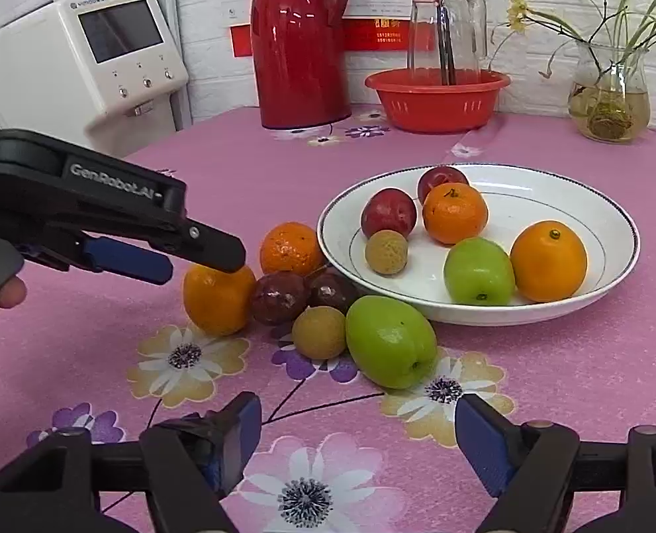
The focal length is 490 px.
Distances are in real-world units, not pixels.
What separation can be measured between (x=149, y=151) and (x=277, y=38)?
0.243 metres

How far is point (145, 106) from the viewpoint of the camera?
2.594ft

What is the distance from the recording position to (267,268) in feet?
0.954

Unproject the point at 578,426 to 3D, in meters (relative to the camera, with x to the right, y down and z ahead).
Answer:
(0.107, 0.069, 0.186)

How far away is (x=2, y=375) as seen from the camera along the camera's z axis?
26.3cm

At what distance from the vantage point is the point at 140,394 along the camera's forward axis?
23.9 cm

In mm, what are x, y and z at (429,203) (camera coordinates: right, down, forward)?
(64, -40, 309)

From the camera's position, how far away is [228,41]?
2.611ft

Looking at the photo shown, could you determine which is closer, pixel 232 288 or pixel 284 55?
pixel 232 288

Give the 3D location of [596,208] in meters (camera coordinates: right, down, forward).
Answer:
(0.185, -0.042, 0.305)

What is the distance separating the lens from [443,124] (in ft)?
1.827

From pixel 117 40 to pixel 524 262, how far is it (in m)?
0.755

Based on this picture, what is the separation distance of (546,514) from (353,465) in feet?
0.454

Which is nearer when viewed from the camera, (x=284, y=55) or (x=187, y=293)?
(x=187, y=293)

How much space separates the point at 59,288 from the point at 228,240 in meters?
0.213

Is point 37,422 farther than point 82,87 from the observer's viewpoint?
No

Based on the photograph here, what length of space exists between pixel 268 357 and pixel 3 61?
0.874 metres

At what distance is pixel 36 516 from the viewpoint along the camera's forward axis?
5.3 centimetres

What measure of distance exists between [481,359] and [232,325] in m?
0.131

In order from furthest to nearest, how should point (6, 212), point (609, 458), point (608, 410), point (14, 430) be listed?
1. point (14, 430)
2. point (608, 410)
3. point (6, 212)
4. point (609, 458)

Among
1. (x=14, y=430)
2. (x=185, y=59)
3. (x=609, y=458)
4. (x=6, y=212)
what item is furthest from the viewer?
(x=185, y=59)

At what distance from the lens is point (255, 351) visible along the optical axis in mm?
260

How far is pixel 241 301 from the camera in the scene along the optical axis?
0.847 feet
